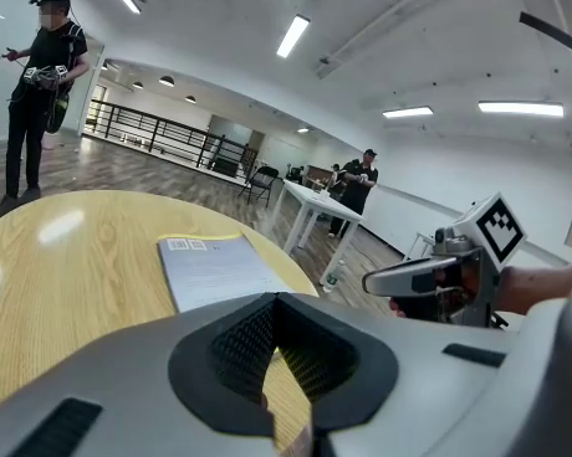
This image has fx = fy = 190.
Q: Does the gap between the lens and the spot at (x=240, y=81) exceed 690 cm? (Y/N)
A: N
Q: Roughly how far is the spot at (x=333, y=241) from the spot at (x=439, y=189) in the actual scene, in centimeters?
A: 290.8 cm
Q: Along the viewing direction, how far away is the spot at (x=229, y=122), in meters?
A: 4.577 m
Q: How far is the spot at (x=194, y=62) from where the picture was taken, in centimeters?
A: 296.3 cm
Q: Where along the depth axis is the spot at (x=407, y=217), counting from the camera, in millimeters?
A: 4349 mm
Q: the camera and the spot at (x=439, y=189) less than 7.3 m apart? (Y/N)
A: Y
